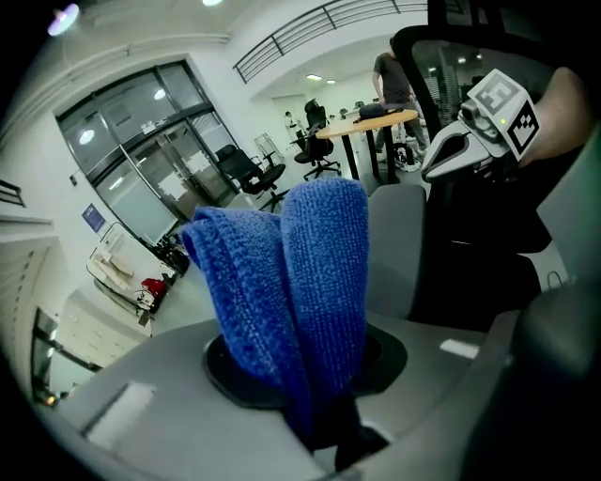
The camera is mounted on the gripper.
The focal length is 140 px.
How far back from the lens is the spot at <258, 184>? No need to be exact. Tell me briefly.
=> Maybe 1.8 meters.
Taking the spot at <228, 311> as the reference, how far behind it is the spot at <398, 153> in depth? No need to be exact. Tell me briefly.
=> Around 1.5 meters deeper.
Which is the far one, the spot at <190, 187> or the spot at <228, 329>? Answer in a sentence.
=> It would be the spot at <190, 187>.
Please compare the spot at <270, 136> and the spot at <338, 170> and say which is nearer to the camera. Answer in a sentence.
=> The spot at <338, 170> is closest.
